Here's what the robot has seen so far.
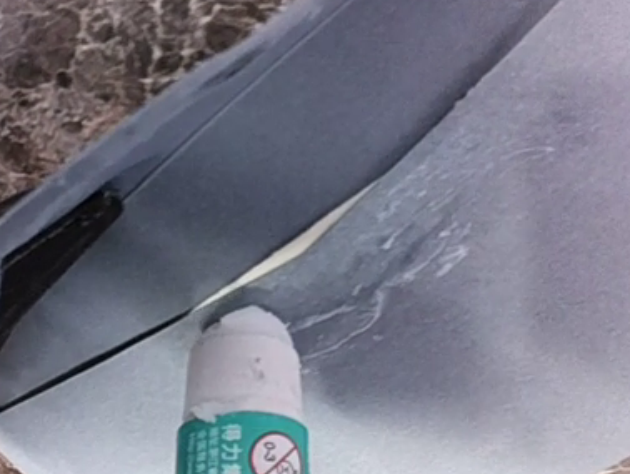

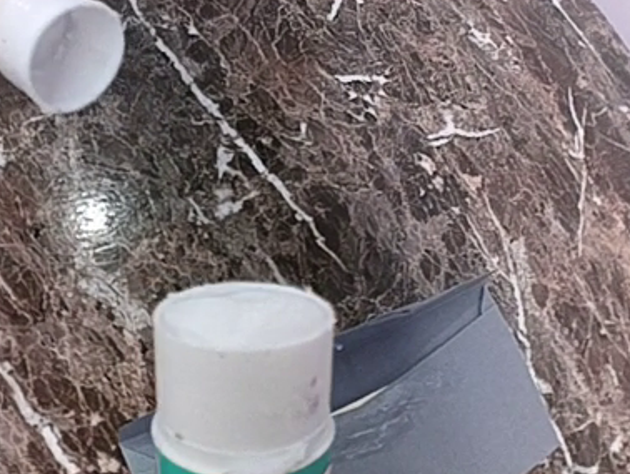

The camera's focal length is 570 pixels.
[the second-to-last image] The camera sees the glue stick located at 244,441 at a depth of 0.08 m.
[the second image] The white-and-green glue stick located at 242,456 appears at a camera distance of 0.06 m.
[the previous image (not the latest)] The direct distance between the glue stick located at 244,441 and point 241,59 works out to 0.06 m.
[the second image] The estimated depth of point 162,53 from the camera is 0.32 m.
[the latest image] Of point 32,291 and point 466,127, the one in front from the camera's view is point 32,291.
